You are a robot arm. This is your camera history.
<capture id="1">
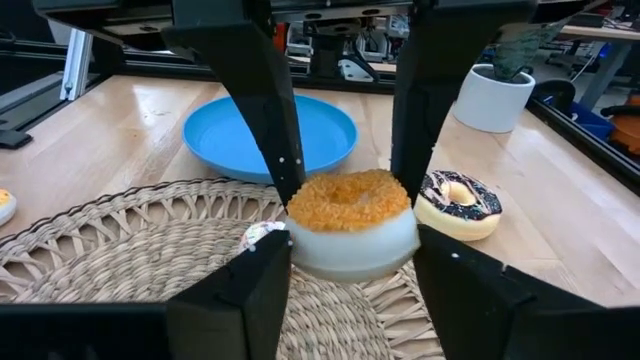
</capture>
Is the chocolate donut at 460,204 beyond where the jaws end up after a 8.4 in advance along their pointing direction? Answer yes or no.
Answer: No
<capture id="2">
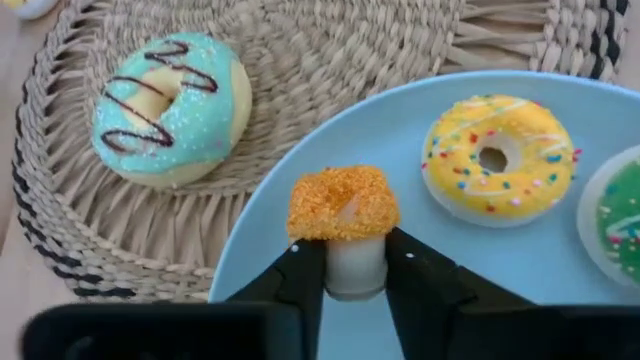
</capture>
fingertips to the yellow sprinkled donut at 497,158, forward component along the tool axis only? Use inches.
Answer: 0.4
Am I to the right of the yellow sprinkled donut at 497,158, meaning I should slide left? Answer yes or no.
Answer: No
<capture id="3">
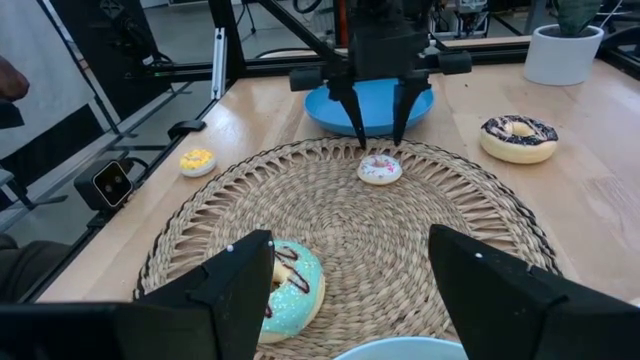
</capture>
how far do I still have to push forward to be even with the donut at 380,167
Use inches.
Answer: 9.7
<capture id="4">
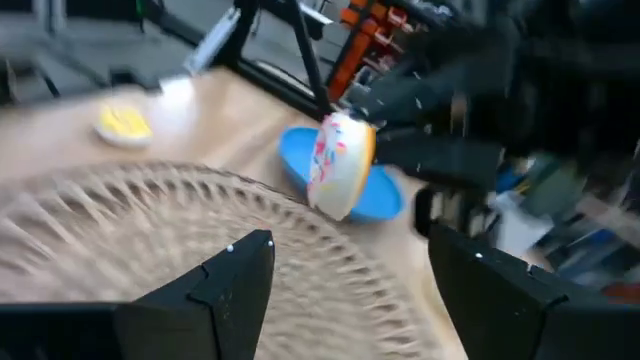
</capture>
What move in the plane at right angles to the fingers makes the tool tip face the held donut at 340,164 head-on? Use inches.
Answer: 0.2 left; 0.7 up
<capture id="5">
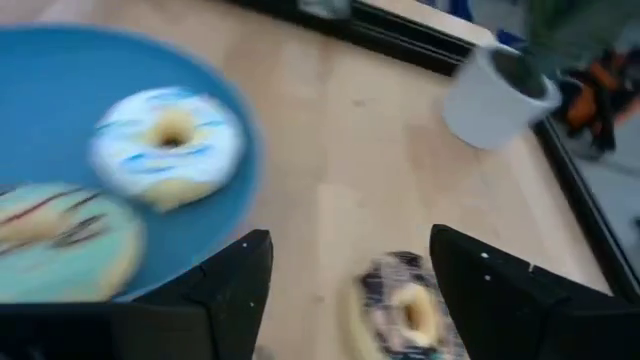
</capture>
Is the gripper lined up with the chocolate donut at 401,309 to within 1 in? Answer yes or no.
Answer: No
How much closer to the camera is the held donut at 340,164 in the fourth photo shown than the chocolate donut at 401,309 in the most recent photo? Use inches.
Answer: 2.1
